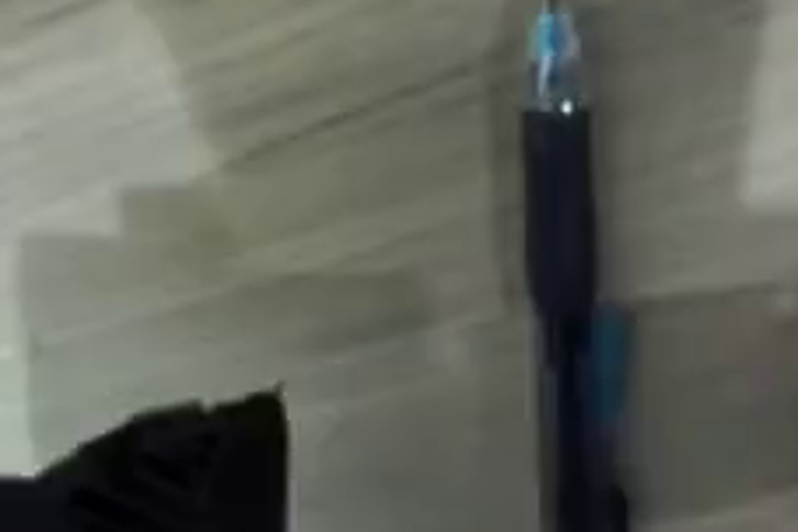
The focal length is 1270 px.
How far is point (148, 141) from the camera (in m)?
0.205
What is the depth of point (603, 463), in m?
0.221
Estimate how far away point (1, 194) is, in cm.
20.9
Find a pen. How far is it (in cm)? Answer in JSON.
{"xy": [568, 376], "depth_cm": 21.3}
